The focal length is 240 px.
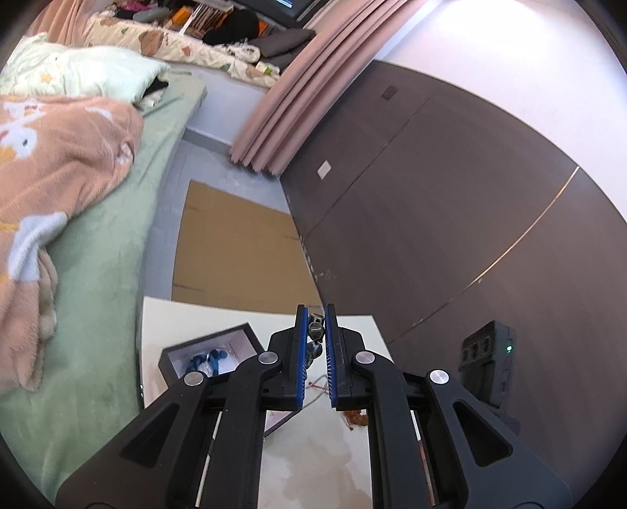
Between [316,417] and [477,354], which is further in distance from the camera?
[316,417]

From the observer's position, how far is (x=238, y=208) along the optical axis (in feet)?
4.17

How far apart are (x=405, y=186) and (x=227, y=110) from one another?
1223mm

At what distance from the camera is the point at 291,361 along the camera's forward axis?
3.21 inches

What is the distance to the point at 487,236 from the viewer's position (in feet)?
2.12

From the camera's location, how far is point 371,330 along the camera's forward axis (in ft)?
1.58

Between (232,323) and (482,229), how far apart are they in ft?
2.57

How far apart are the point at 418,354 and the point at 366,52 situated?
1686 mm

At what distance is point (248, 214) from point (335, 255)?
21.06 inches

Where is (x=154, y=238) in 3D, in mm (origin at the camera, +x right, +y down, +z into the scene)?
(-621, -51, 796)

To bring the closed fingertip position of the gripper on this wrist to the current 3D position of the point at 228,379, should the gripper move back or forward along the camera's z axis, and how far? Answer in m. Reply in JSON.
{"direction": "back", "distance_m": 0.057}

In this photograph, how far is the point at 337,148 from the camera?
1.36 metres

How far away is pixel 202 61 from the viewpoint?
1009 millimetres

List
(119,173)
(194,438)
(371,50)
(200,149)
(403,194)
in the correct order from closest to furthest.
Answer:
1. (194,438)
2. (119,173)
3. (403,194)
4. (371,50)
5. (200,149)

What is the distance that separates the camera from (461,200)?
742mm

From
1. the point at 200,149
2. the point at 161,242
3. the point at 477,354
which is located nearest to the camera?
the point at 477,354

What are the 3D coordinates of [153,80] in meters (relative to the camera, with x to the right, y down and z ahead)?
(-0.507, -0.542, 0.490)

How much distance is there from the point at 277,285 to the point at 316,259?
0.29 m

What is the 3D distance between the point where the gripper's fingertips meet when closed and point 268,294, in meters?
0.90

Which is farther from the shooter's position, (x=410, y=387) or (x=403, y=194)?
(x=403, y=194)

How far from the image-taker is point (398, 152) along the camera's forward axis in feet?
3.31

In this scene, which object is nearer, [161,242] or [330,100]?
[161,242]

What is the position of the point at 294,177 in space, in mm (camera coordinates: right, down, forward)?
(-140, -526, 1666)

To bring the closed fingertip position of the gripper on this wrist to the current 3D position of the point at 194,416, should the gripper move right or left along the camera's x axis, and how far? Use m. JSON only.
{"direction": "left", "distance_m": 0.034}

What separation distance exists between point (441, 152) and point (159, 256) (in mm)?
1181

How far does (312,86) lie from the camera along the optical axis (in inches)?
48.45

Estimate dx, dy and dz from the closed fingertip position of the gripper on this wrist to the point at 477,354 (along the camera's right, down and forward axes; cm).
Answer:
(16.1, 6.7, 5.0)
